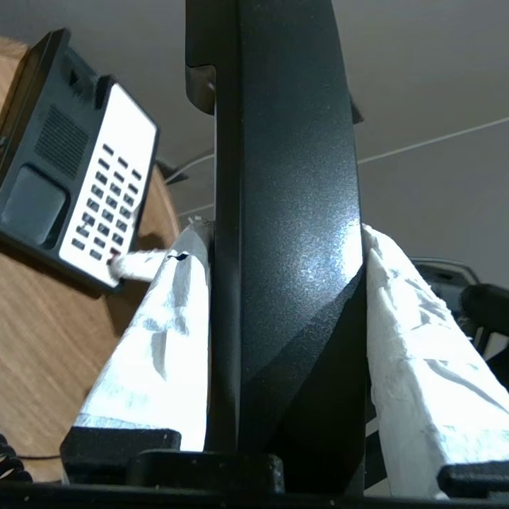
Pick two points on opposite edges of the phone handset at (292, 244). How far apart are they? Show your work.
Real size ≈ 3.2 cm
Edge pixels: (215, 249), (360, 241)
Size in pixels = √((360 − 215)² + (249 − 241)²) = 145 px
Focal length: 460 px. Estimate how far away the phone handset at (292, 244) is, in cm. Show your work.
Depth = focal length × real size ÷ size in pixels = 460 × 3.2 ÷ 145 = 10.2 cm
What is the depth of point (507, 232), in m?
0.872
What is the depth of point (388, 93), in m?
0.802
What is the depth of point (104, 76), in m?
0.466
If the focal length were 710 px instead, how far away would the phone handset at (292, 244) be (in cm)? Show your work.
Depth = focal length × real size ÷ size in pixels = 710 × 3.2 ÷ 145 = 15.7 cm
